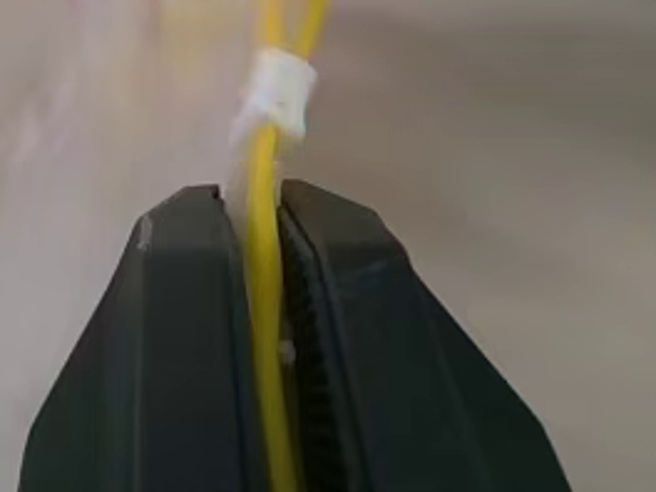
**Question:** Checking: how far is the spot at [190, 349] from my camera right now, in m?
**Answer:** roughly 0.068 meters

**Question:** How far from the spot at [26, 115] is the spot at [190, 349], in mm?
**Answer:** roughly 239 millimeters

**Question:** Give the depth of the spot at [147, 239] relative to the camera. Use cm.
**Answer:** roughly 7.7 centimeters

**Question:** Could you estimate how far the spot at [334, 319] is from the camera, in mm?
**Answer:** roughly 72 millimeters

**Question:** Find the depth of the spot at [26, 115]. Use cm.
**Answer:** roughly 28.8 centimeters

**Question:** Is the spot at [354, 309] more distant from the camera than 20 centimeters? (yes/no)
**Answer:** no

